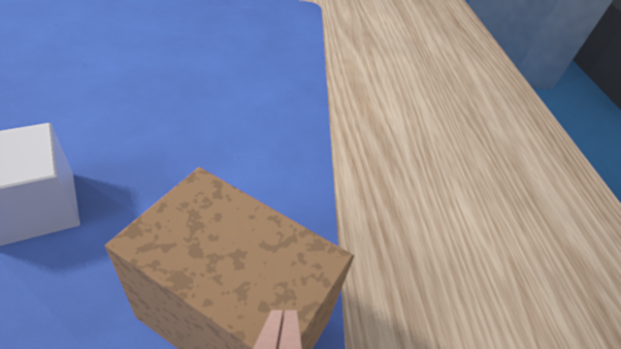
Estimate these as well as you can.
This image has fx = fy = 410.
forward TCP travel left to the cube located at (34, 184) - 0.062 m
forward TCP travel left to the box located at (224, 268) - 0.021 m
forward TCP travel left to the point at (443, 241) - 0.109 m
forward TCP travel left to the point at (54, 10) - 0.237 m
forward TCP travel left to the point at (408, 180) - 0.143 m
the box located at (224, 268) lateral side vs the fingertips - left
